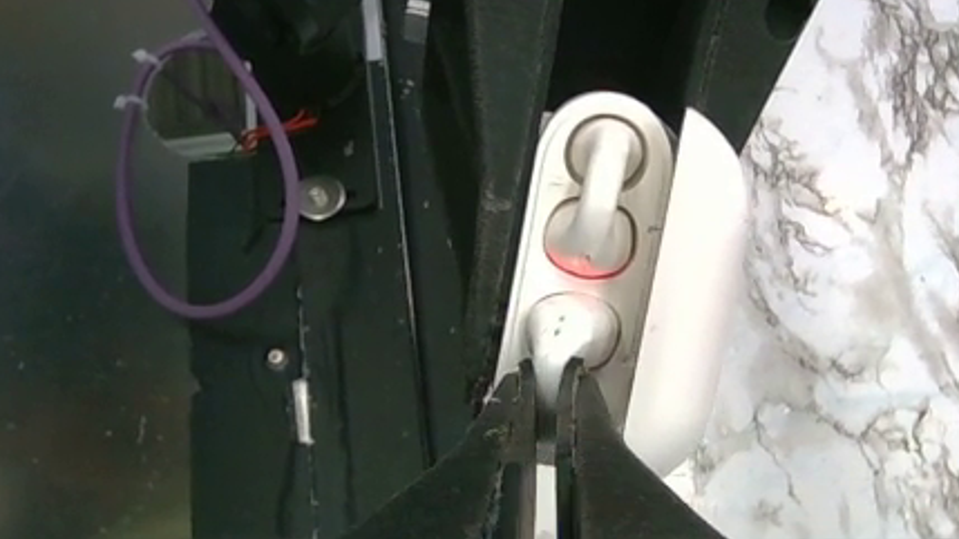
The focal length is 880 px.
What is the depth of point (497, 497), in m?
0.09
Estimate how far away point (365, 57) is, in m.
0.56
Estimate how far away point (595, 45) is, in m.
0.19
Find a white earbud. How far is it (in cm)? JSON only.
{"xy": [580, 334], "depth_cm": 14.9}
